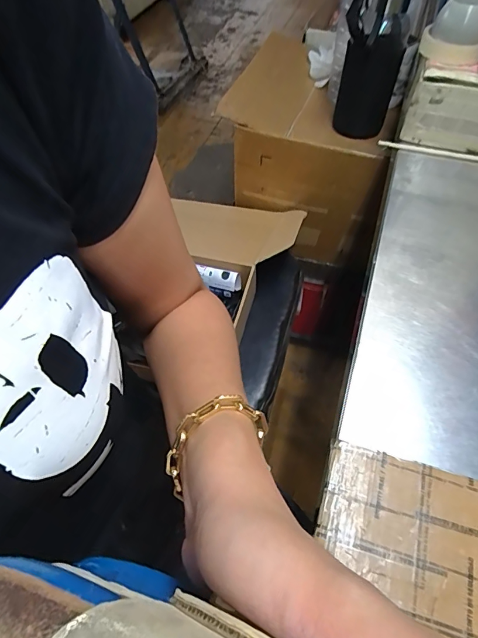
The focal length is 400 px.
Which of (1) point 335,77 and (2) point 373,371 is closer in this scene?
(2) point 373,371

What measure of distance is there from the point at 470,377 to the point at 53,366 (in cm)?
34.5

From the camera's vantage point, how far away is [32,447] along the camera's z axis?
17.5cm

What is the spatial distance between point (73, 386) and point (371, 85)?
72.8 cm

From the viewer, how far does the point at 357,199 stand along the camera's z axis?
0.809 metres

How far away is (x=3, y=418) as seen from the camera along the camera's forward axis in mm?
166

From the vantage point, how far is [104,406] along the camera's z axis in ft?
0.673

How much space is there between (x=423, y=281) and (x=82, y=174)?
0.369 m

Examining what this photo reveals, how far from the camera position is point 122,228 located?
21.0 centimetres

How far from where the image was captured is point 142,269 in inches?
9.39

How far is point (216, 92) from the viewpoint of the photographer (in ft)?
8.185

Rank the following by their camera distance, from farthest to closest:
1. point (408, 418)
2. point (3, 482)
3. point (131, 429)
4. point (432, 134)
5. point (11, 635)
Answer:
1. point (432, 134)
2. point (131, 429)
3. point (408, 418)
4. point (3, 482)
5. point (11, 635)

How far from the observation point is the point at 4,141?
14.6cm

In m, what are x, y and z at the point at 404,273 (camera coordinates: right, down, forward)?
(0.179, -0.049, 0.436)

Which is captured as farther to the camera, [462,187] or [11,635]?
[462,187]

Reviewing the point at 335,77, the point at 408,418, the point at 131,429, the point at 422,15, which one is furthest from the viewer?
the point at 422,15

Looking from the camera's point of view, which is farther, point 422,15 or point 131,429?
point 422,15

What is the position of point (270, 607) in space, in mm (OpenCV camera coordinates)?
(8, 77, 103)

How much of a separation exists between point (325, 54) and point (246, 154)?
0.998ft

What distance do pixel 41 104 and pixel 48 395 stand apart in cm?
11.6

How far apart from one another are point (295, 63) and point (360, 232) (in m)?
0.410

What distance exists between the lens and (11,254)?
0.508 feet

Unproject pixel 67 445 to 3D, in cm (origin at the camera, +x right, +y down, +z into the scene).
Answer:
(-8.0, 5.9, 18.7)
